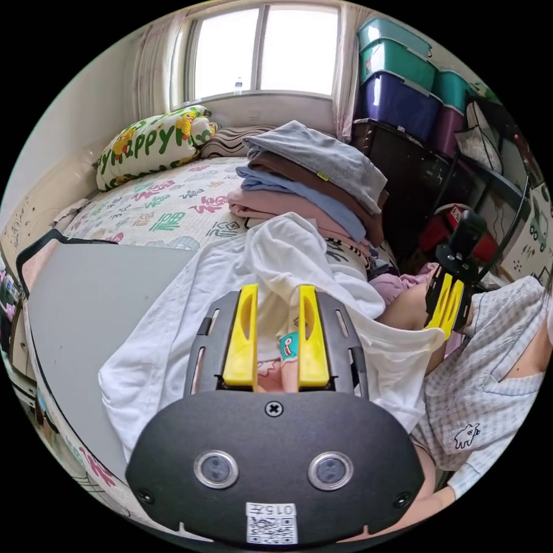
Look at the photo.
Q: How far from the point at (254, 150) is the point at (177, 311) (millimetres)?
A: 413 mm
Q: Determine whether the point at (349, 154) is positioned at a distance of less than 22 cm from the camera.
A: no
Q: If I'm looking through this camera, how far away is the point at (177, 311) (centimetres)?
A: 21.2 cm
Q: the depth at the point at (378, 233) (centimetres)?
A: 39.0 cm
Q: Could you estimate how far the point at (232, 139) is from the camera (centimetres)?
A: 89.3 cm
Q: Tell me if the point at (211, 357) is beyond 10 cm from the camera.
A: no
